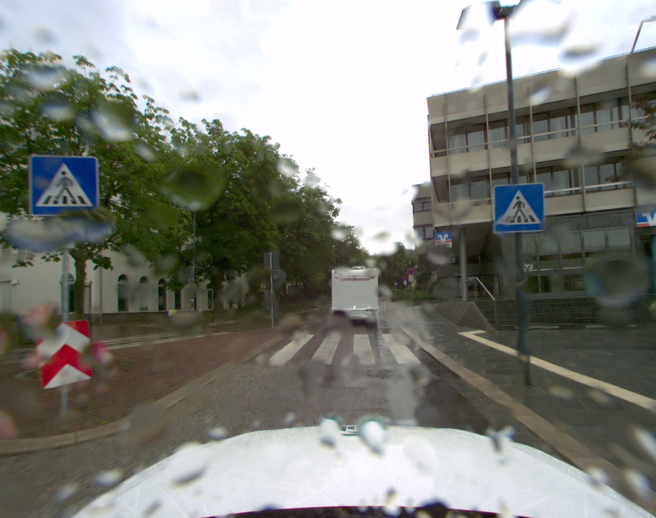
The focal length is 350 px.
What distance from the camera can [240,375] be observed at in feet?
21.5

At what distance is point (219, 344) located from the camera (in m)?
11.2

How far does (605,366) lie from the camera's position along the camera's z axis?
5704 millimetres

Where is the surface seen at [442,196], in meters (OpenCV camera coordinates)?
(1.85, -0.98, 5.70)

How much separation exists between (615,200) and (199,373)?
76.4 ft

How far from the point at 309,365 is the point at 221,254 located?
14.7m

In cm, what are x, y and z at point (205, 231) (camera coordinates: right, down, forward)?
(-701, -148, 2097)

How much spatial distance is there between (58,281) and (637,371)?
2709 cm

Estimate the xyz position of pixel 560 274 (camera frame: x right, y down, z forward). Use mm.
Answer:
(11626, 761, 16998)

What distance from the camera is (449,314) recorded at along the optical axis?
16315 millimetres

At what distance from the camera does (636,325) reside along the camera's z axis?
31.8ft

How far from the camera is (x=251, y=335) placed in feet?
42.9

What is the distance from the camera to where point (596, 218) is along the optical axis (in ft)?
53.6

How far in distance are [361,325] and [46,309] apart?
1938 centimetres

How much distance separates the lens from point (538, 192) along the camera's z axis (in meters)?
5.41

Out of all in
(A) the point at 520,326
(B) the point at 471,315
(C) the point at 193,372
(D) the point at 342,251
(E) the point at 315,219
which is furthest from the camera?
(D) the point at 342,251

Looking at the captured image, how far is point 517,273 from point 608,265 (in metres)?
3.96

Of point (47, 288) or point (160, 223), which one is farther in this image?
point (47, 288)

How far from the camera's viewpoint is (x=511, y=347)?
308 inches

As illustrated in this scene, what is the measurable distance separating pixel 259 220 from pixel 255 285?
59.7 feet

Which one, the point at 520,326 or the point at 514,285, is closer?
the point at 520,326

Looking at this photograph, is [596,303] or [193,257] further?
[193,257]

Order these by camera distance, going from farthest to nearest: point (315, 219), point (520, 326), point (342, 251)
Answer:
point (342, 251) > point (315, 219) > point (520, 326)
